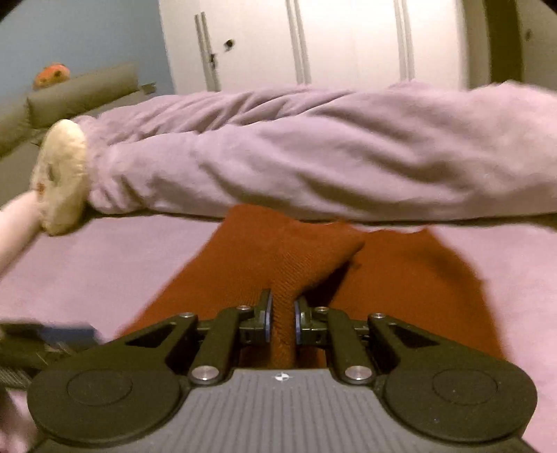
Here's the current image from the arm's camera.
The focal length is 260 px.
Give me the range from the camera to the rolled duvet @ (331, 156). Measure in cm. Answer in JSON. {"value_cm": 33.9}
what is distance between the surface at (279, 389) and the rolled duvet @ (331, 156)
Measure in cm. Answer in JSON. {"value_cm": 32.7}
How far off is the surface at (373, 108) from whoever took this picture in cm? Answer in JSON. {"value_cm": 33.3}
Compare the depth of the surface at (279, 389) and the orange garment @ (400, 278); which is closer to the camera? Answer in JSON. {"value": "surface at (279, 389)"}
